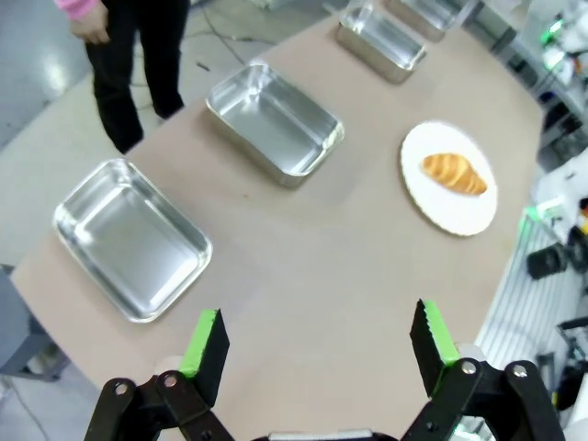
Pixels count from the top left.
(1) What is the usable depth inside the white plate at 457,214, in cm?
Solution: Approximately 1 cm
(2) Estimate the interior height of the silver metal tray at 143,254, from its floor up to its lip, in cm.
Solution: Approximately 5 cm
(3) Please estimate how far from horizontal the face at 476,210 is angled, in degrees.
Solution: Approximately 9°
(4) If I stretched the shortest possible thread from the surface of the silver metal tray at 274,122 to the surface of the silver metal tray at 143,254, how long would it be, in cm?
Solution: Approximately 12 cm
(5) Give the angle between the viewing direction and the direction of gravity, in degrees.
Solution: Approximately 24°
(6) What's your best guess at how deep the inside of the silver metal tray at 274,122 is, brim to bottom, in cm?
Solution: Approximately 5 cm
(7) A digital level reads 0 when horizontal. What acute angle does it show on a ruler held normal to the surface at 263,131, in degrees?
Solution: Approximately 88°
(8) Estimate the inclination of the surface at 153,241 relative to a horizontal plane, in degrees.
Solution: Approximately 1°
